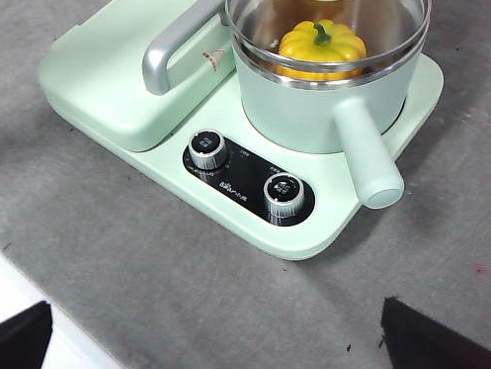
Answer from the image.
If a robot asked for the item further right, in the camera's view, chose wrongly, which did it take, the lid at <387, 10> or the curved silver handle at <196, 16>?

The curved silver handle

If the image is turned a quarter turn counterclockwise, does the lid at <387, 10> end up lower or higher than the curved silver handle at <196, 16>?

Higher

